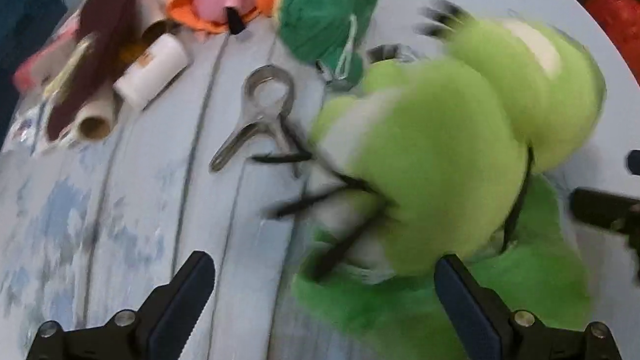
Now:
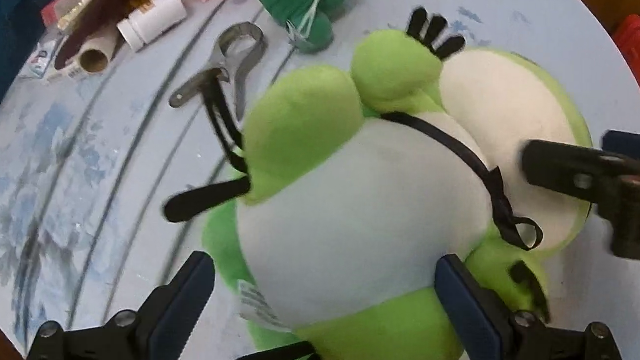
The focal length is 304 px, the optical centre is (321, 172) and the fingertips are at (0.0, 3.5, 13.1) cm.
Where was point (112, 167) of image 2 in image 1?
[160, 249]
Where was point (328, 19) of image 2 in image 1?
[360, 54]
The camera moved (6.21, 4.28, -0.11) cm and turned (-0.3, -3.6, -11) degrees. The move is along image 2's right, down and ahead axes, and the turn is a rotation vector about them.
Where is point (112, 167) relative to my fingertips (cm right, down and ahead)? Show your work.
In image 1: (160, 249)
Lens distortion: too large to triangulate
Estimated depth ≈ 23.0 cm
Right of the camera ≈ -19.2 cm
Down from the camera ≈ -0.5 cm
Offset = (right, down, depth) - fingertips = (-19.2, -0.5, 23.0) - (0.0, 3.5, 13.1) = (-19.2, -4.0, 9.9) cm
If I closed now, would that point be between the fingertips? no
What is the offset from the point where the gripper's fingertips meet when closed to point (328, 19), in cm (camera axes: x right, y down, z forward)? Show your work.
In image 1: (360, 54)
Lens distortion: large, but it mostly cancels out here
With the camera's turn undone = (360, 54) rotated by (0.3, 3.6, 11) degrees = (402, 62)
Shift in x = 402 - 328 = 74 px
Pixels from centre = 402 - 321 = 81 px
Depth = (focal length · move right - pixels from centre · move ahead) / shift = (304 · 6.21 - 81 · (-0.11)) / 74 = (1887.84 - (-8.91)) / 74 = 1896.75 / 74 = 25.6 cm
Right of the camera ≈ 0.6 cm
Down from the camera ≈ -14.2 cm
Offset = (right, down, depth) - fingertips = (0.6, -14.2, 25.6) - (0.0, 3.5, 13.1) = (0.6, -17.7, 12.5) cm
If I closed now, would that point be between the fingertips? no
